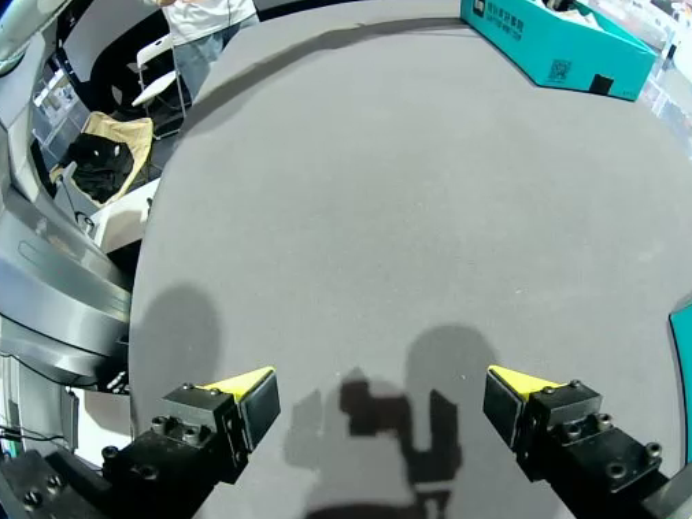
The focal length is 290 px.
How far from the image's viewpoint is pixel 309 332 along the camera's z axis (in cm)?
23.7

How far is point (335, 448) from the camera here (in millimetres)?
192

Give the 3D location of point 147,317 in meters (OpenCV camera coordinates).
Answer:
(-0.233, 0.063, 0.275)

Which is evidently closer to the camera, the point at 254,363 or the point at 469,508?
the point at 469,508

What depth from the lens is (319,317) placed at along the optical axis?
24.1 centimetres

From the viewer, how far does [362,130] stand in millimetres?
332

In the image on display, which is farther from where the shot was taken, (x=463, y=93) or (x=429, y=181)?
(x=463, y=93)

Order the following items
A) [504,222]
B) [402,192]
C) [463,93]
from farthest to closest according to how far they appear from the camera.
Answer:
[463,93] → [402,192] → [504,222]

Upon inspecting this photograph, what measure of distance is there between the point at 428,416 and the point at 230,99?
0.547 m

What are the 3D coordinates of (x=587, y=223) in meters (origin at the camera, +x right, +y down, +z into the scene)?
(0.253, -0.041, 0.228)

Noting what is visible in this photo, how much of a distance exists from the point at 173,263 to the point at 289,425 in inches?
8.74

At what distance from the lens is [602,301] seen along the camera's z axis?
193 millimetres

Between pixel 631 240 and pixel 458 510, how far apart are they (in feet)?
1.083

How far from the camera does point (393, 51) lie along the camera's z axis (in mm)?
427

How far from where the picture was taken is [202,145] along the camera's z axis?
387 millimetres

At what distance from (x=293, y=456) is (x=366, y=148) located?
0.318m

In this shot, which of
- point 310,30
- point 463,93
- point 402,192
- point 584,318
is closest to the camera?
point 584,318

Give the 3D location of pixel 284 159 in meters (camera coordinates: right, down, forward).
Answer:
(-0.076, -0.120, 0.332)

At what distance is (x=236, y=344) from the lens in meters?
0.243

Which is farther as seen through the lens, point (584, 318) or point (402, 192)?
point (402, 192)

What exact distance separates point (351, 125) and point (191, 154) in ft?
0.824

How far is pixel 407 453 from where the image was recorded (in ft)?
0.592

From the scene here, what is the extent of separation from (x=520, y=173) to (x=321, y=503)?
37.6 centimetres
